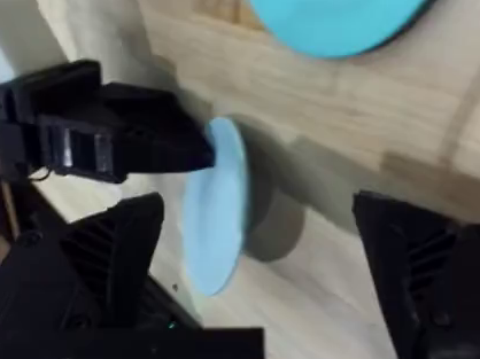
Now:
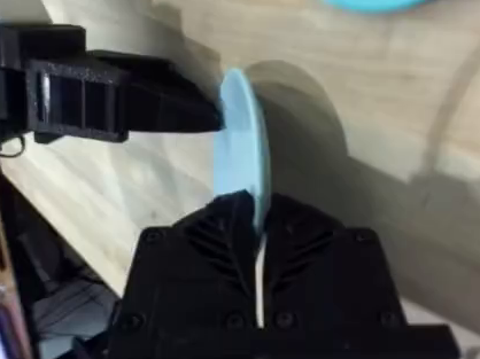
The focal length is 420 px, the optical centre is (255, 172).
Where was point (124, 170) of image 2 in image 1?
hidden
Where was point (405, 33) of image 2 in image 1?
[348, 77]
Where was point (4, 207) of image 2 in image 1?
[15, 188]
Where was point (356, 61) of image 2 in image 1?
[311, 95]
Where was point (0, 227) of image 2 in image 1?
[11, 208]
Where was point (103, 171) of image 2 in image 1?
hidden
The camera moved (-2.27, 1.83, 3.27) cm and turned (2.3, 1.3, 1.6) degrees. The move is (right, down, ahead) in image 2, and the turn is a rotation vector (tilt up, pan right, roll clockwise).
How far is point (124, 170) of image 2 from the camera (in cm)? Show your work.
In image 1: hidden, so can't triangulate
Estimated depth ≈ 39.6 cm
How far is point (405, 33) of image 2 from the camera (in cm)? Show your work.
In image 1: (348, 77)
Lens distortion: small
With the camera's turn undone = (348, 77) rotated by (-2.3, -1.3, -1.6) degrees = (335, 93)
Disparity in x = 335 - 405 = -70 px
Pixels from centre = 335 - 255 = 80 px
Depth = (focal length · move right - pixels from centre · move ahead) / disparity = (420 · (-2.27) - 80 · 3.27) / (-70) = (-953.4 - 261.6) / (-70) = -1215 / (-70) = 17.4 cm
